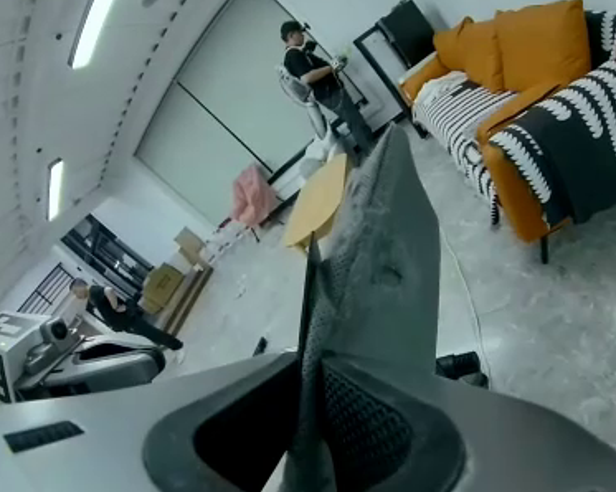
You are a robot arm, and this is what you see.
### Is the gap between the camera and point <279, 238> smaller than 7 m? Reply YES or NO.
YES

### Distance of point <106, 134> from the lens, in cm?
Roughly 299.4 cm from the viewpoint.

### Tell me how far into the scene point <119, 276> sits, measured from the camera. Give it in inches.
200.4 in.

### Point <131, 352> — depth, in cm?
The depth is 17.5 cm.

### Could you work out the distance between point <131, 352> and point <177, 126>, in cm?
That's roughly 422.6 cm.

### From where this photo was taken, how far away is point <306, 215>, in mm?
The camera is 1593 mm from point <306, 215>.

